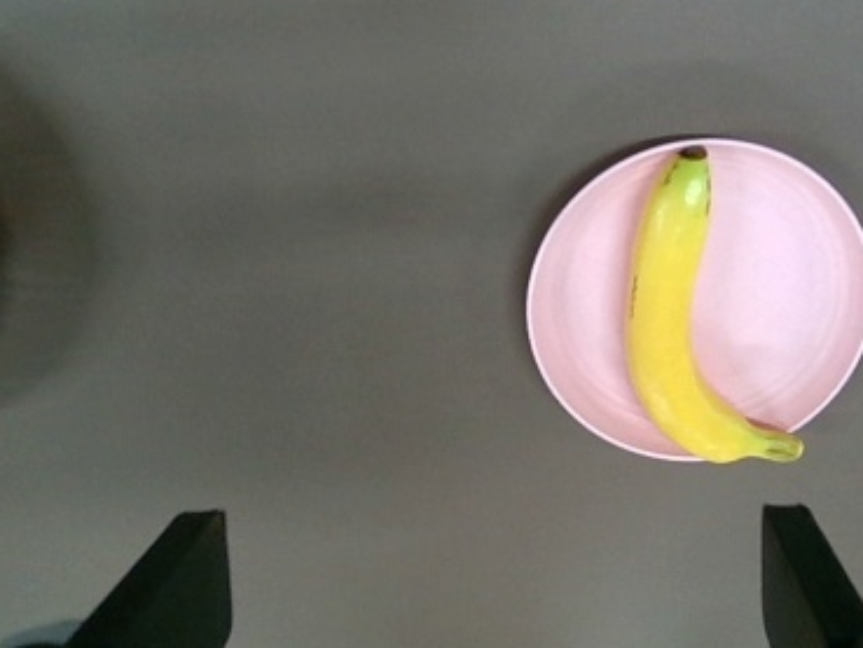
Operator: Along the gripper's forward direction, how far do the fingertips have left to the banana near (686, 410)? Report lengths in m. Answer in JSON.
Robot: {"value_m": 0.339}
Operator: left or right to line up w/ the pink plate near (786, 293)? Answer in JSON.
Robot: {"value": "right"}
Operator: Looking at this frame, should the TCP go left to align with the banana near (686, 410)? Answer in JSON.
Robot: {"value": false}
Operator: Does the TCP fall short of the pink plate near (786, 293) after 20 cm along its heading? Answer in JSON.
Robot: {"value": true}
